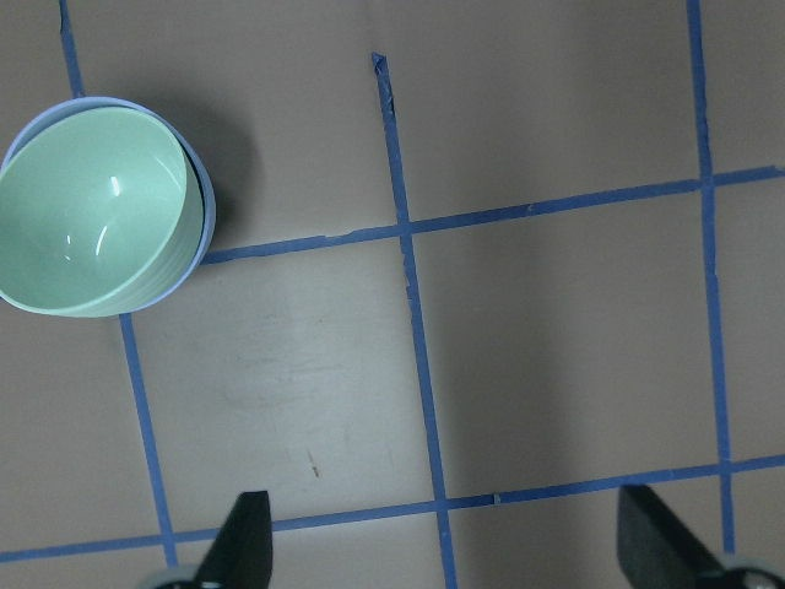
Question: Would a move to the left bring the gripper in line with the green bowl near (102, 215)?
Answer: Yes

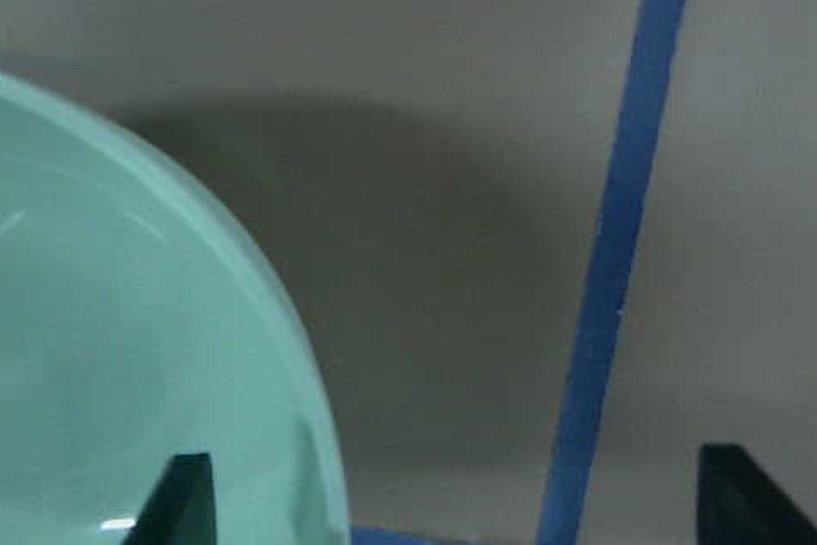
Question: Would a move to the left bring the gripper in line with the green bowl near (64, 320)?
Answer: Yes

